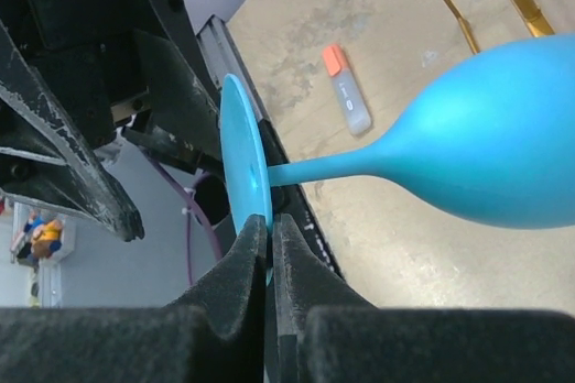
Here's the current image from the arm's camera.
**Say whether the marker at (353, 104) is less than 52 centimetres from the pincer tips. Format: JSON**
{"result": true}

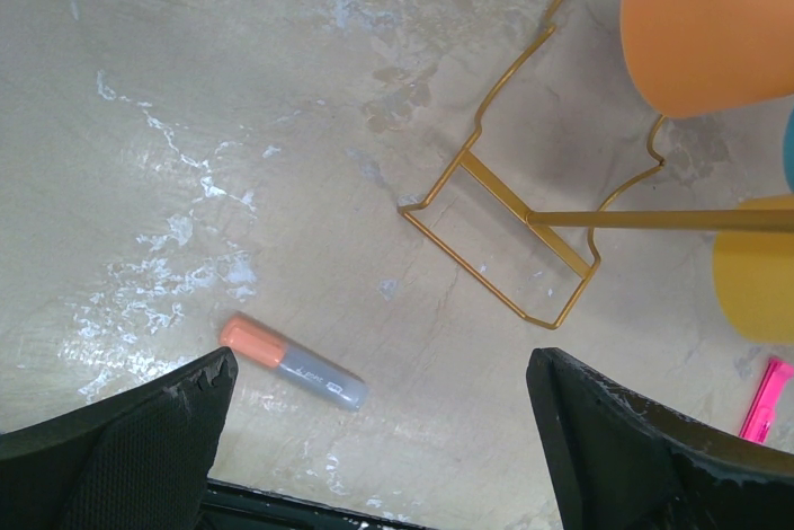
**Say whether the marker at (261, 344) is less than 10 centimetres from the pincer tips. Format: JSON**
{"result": false}

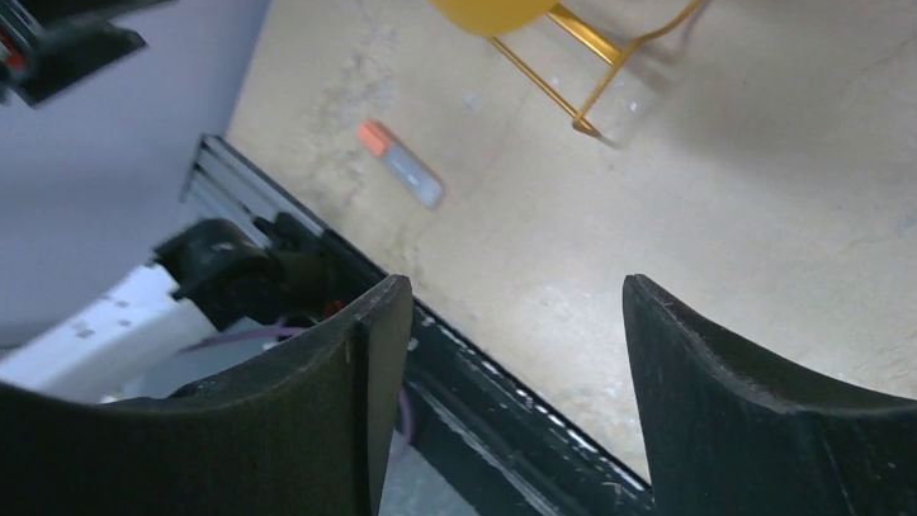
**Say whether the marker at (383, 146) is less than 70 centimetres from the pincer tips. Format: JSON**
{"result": true}

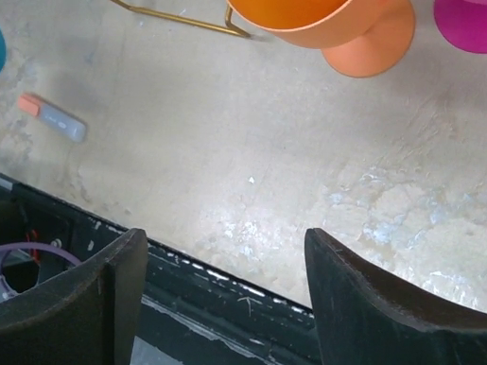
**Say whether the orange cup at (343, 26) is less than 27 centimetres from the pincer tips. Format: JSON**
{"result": true}

